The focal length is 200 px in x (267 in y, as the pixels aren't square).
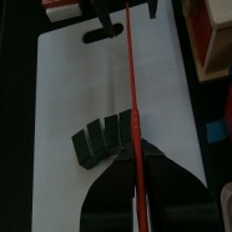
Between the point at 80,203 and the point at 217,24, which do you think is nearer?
the point at 217,24

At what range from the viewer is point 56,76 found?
1.259 feet

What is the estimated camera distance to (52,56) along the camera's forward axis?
1.313 feet

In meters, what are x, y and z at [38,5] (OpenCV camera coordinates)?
(-0.173, -0.184, 0.453)

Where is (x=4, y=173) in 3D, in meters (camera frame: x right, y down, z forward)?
(-0.195, 0.076, 0.348)

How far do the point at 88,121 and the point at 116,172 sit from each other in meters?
0.250

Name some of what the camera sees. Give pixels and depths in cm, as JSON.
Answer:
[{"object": "sushi", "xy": [112, 141], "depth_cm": 28.1}]

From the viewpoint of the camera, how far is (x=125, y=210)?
0.239 feet

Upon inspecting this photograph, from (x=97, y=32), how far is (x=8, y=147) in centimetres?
23.2

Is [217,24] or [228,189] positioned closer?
[217,24]

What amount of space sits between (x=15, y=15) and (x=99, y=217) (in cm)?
48.7

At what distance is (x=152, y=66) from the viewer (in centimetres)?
34.4

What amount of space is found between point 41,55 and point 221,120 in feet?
1.139

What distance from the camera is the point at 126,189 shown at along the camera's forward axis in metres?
0.084

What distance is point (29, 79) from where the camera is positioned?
397 mm

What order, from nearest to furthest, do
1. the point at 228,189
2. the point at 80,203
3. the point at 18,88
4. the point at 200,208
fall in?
the point at 200,208 < the point at 228,189 < the point at 80,203 < the point at 18,88

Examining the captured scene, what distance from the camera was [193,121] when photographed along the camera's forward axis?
0.300 m

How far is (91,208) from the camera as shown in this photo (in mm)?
74
